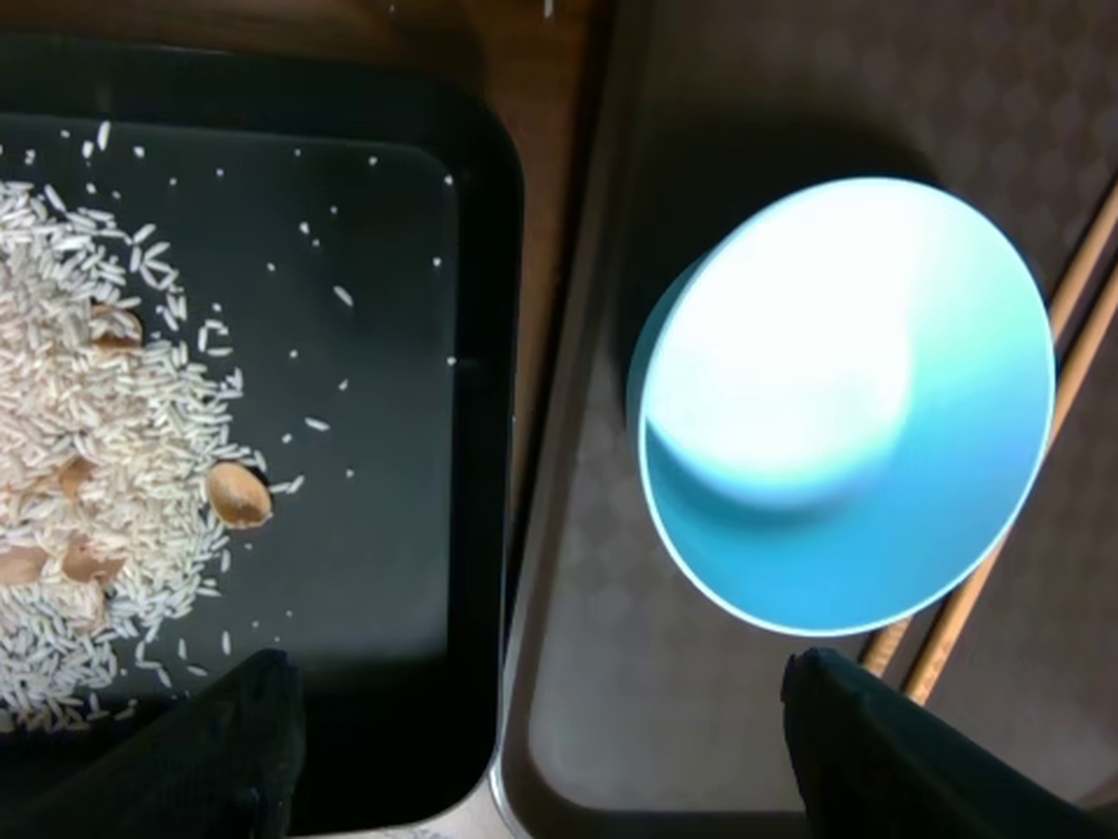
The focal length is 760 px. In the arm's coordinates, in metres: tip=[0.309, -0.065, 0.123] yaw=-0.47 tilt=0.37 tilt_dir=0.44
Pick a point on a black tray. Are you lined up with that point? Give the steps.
Black tray: at (364, 581)
Spot straight below the gripper: (432, 463)
Error right in the picture ~ -0.020 m
Error up in the picture ~ -0.036 m
Picture right, in the arm's axes = (cos(yaw), sin(yaw)) = (cos(-0.47), sin(-0.47)) = (0.892, -0.453)
Picture up, in the arm's axes = (-sin(yaw), cos(yaw)) = (0.453, 0.892)
Move = error right * picture right + error up * picture up = -0.020 * (0.892, -0.453) + (-0.036) * (0.453, 0.892) = (-0.034, -0.023) m
New position = tip + move = (0.309, -0.065) + (-0.034, -0.023) = (0.275, -0.088) m
Length of the move = sqrt((-0.034)**2 + (-0.023)**2) = 0.041 m
Lined up (within 0.02 m)? 0.041 >= 0.02, so no
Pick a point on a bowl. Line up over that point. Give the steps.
Bowl: at (841, 383)
Spot straight below the gripper: (432, 463)
Error right in the picture ~ 0.128 m
Error up in the picture ~ 0.021 m
Picture right, in the arm's axes = (cos(yaw), sin(yaw)) = (cos(-0.47), sin(-0.47)) = (0.892, -0.453)
Picture up, in the arm's axes = (-sin(yaw), cos(yaw)) = (0.453, 0.892)
Move = error right * picture right + error up * picture up = 0.128 * (0.892, -0.453) + 0.021 * (0.453, 0.892) = (0.124, -0.039) m
New position = tip + move = (0.309, -0.065) + (0.124, -0.039) = (0.433, -0.104) m
Length of the move = sqrt(0.124**2 + (-0.039)**2) = 0.130 m
Lined up before moving (within 0.02 m)? 0.130 >= 0.02, so no
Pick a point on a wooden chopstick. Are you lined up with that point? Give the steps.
Wooden chopstick: at (1088, 252)
Spot straight below the gripper: (432, 463)
Error right in the picture ~ 0.220 m
Error up in the picture ~ 0.064 m
Picture right, in the arm's axes = (cos(yaw), sin(yaw)) = (cos(-0.47), sin(-0.47)) = (0.892, -0.453)
Picture up, in the arm's axes = (-sin(yaw), cos(yaw)) = (0.453, 0.892)
Move = error right * picture right + error up * picture up = 0.220 * (0.892, -0.453) + 0.064 * (0.453, 0.892) = (0.225, -0.043) m
New position = tip + move = (0.309, -0.065) + (0.225, -0.043) = (0.534, -0.108) m
Length of the move = sqrt(0.225**2 + (-0.043)**2) = 0.229 m
Lined up (within 0.02 m)? 0.229 >= 0.02, so no
